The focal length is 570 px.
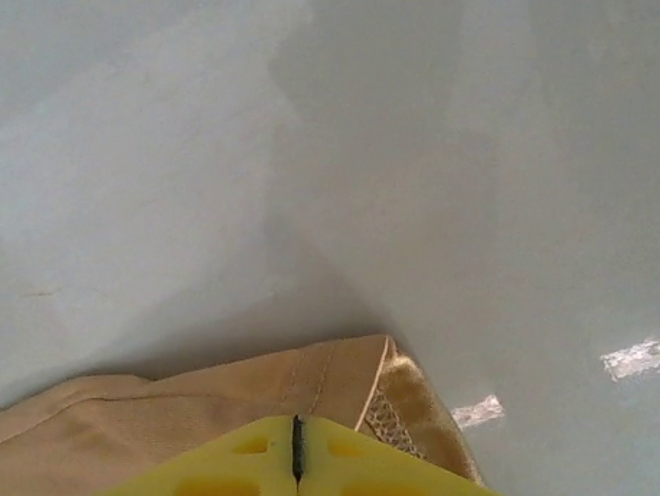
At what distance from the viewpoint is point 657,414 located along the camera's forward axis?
136 mm

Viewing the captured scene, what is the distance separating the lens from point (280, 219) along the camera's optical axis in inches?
4.98

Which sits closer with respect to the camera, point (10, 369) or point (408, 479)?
point (408, 479)

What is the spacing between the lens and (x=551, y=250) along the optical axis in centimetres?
12.4

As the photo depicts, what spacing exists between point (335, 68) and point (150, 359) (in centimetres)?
8.5

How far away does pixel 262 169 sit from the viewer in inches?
4.83

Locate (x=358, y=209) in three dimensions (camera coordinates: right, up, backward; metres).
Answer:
(0.006, 0.008, -0.124)

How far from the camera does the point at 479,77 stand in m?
0.11

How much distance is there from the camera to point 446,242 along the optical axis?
4.94 inches

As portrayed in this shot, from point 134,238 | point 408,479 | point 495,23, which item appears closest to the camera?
point 408,479

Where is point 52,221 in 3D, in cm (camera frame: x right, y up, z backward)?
(-6.6, 0.6, -13.1)

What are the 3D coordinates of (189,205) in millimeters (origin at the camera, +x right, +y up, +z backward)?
(-32, 10, -127)

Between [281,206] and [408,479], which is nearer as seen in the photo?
[408,479]

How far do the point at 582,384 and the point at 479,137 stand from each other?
0.209ft

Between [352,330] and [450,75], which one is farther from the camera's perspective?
[352,330]

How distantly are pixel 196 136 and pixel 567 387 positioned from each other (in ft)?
0.34

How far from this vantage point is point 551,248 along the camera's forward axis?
124 millimetres

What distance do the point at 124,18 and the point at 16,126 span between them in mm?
36

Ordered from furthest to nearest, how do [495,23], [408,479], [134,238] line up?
[134,238], [495,23], [408,479]

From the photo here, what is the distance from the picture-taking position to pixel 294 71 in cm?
11.5

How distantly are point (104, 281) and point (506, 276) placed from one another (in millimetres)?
94

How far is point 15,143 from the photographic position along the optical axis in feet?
0.41
